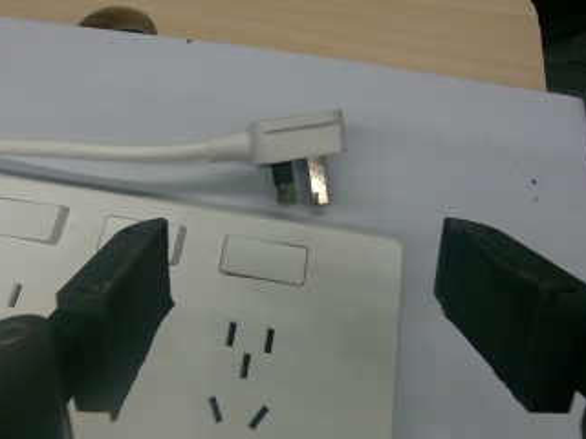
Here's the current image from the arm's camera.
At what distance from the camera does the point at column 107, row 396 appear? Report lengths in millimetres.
About 66 millimetres.
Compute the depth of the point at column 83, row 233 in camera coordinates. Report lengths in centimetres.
About 13.7 centimetres.
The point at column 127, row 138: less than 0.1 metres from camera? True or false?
False.
